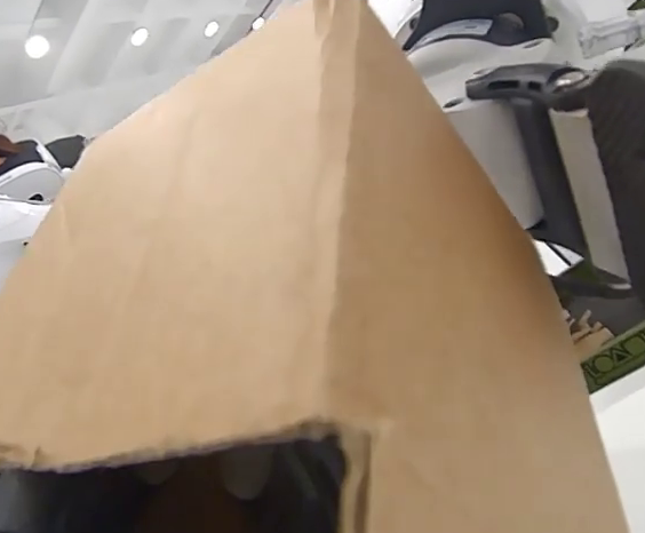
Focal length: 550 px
The distance between the lens and the surface at (538, 133) is 128 mm.
Of the surface at (1, 514) and the surface at (629, 506), the one with the larger depth is the surface at (629, 506).
The camera sees the surface at (515, 127) at a depth of 135 mm.
